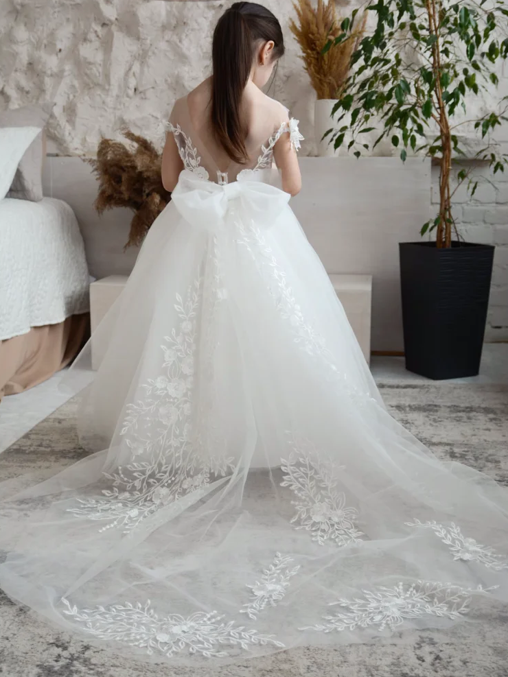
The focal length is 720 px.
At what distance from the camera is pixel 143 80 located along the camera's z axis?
11.3 feet

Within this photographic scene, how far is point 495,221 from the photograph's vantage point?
11.4ft

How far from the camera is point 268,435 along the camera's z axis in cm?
182

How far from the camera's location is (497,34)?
328 cm

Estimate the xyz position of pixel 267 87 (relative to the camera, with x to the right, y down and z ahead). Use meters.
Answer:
(0.06, -1.19, 3.38)

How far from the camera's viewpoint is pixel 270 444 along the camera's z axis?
1.81 m

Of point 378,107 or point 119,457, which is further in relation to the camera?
point 378,107

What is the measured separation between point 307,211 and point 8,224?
1.35m

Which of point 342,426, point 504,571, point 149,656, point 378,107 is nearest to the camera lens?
point 149,656

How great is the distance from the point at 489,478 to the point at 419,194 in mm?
1779

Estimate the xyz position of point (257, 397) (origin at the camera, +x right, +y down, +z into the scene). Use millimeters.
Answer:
(10, 151, 1831)

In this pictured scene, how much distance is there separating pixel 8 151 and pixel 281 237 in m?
1.46

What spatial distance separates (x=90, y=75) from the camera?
136 inches

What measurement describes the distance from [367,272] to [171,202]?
152 centimetres

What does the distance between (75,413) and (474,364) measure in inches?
64.9

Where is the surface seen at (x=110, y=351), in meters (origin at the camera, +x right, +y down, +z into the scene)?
(-0.41, 0.04, 2.03)

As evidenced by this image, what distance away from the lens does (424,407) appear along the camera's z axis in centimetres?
262

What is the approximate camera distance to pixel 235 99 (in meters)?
1.86

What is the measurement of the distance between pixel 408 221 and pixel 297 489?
191cm

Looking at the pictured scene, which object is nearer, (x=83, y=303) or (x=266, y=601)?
(x=266, y=601)

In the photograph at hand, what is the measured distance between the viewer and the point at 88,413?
211 centimetres

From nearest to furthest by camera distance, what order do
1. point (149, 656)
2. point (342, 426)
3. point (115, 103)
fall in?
1. point (149, 656)
2. point (342, 426)
3. point (115, 103)

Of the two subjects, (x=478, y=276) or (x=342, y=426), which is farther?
(x=478, y=276)
